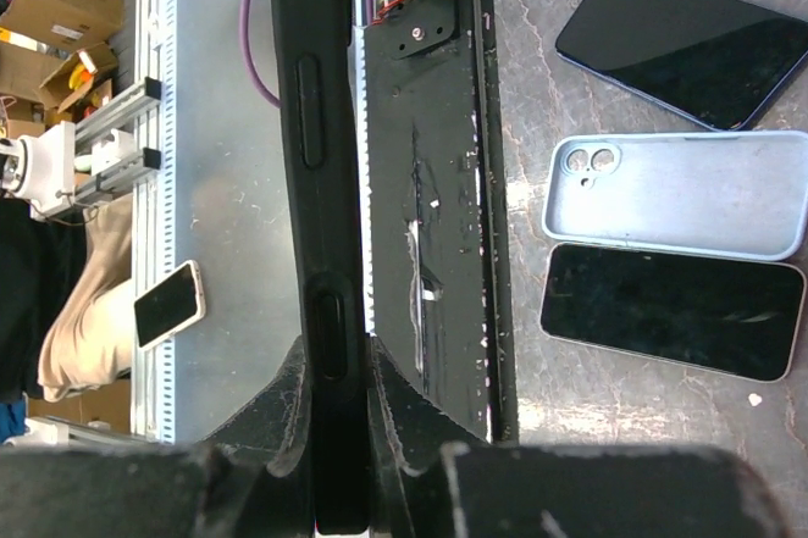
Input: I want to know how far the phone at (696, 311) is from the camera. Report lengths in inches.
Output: 12.9 inches
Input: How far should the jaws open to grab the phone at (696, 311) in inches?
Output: 2.7 inches
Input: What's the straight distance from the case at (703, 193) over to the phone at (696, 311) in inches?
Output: 3.0 inches
